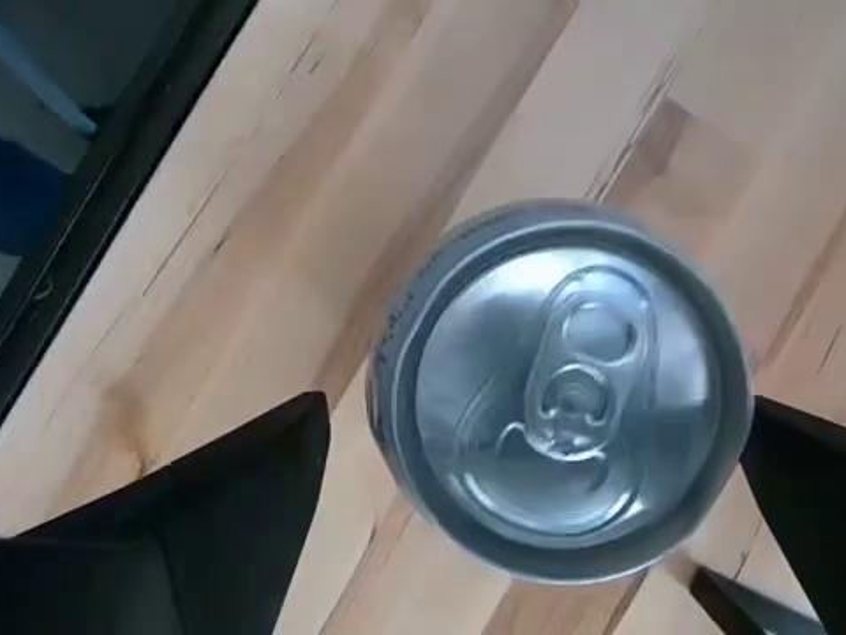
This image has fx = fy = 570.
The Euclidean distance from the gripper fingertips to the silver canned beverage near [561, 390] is 2.3 cm.
